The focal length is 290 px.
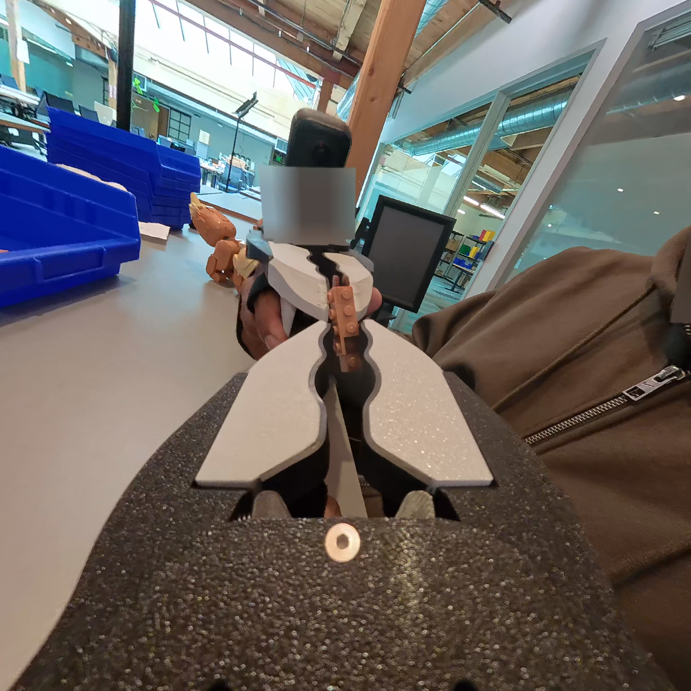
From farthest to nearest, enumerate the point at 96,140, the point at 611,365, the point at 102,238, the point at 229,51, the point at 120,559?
the point at 229,51 → the point at 96,140 → the point at 102,238 → the point at 611,365 → the point at 120,559

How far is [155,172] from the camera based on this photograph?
76.9 cm

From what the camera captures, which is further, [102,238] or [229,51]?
[229,51]

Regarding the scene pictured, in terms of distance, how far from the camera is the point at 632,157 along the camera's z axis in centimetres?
156.6

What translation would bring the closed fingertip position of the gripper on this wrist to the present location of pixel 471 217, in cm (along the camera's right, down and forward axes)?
(212.3, -215.6, 474.8)

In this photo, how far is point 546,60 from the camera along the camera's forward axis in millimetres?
2106

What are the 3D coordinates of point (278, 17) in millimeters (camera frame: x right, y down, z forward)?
(-924, -4519, 3989)

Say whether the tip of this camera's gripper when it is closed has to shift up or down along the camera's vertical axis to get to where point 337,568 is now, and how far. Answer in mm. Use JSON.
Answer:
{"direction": "down", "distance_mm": 46}

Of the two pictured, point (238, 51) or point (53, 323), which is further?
point (238, 51)

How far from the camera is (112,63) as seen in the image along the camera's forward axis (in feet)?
15.46

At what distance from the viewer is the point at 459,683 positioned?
3.7cm

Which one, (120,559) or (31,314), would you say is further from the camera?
(31,314)

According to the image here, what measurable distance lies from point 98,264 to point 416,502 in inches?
15.85

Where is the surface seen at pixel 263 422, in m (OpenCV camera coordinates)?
(-0.022, 0.021, 0.077)

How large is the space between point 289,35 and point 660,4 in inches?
194.97

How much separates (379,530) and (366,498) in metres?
0.21

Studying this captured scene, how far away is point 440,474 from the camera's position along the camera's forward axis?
0.06m

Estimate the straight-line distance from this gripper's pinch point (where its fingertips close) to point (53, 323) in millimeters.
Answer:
280

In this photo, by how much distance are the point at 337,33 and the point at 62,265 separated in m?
6.24

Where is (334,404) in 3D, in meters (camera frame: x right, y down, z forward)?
(-0.012, 0.060, 0.297)

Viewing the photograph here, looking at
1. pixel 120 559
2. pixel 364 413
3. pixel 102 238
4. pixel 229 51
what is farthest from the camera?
pixel 229 51

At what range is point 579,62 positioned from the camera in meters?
1.89

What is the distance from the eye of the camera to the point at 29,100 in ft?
13.20

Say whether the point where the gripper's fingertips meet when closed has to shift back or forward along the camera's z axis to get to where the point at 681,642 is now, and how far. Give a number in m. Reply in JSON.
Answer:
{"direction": "back", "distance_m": 0.018}

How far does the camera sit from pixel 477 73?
291.9 centimetres

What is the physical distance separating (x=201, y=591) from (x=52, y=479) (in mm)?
173

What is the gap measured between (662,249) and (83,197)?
0.61 m
